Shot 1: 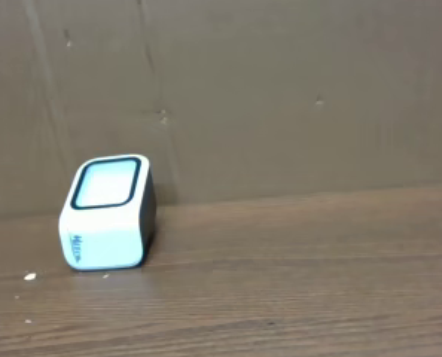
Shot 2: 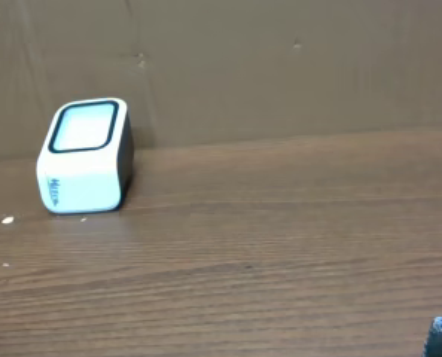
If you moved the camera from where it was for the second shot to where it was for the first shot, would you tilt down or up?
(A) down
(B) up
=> (B) up
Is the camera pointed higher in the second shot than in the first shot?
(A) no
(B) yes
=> (A) no
